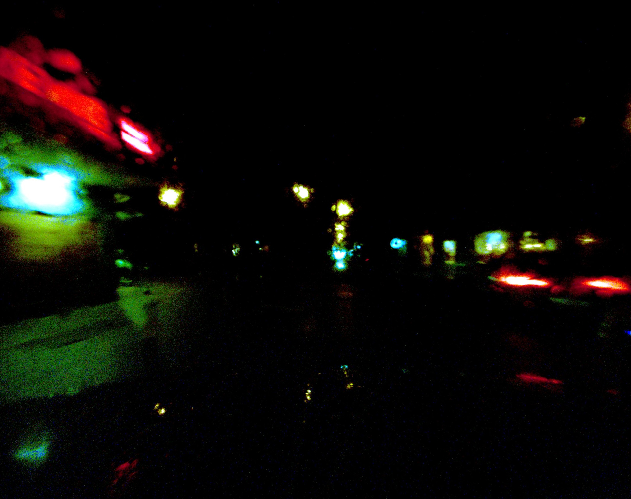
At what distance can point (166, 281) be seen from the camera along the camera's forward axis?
13456 mm

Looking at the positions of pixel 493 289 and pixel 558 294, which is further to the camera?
pixel 493 289

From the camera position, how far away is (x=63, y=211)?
5590 millimetres

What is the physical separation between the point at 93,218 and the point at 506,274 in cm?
1092

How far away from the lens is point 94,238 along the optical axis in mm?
6296

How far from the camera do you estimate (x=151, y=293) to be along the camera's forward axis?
9.09 m

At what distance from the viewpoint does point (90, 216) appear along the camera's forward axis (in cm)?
621

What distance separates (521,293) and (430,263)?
19.2 meters

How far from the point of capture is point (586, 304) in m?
3.97

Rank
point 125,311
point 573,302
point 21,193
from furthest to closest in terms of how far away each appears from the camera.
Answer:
1. point 125,311
2. point 21,193
3. point 573,302

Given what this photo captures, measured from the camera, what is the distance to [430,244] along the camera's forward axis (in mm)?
22452

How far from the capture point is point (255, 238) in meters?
34.0

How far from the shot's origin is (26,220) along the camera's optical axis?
4956mm

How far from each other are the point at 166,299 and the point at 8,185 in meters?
4.60

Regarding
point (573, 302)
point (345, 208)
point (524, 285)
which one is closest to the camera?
point (573, 302)

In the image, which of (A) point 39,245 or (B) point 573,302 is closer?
(B) point 573,302

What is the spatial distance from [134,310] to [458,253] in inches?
886

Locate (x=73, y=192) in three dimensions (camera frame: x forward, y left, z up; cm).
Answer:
(582, 639, 156)

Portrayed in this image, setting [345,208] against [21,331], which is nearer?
[21,331]

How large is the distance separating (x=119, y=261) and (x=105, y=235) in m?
0.83

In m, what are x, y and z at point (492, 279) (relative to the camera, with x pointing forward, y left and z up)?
(5.98, -4.74, -0.75)

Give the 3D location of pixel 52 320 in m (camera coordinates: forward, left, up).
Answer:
(5.31, 6.32, -1.63)

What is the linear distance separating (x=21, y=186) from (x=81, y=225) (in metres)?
1.35
